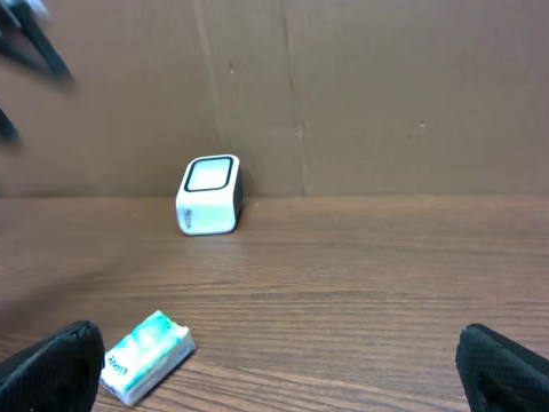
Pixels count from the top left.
depth reading for the pack at pixel (146, 355): 12.6 in
the scanner at pixel (209, 196) z distance from camera: 21.8 in
closest to lens, the spot at pixel (148, 240) or the spot at pixel (119, 86): the spot at pixel (148, 240)
shallower of the cardboard wall at pixel (400, 93) and the spot at pixel (126, 171): the cardboard wall at pixel (400, 93)
camera-to-spot at pixel (337, 28) distance: 21.0 in
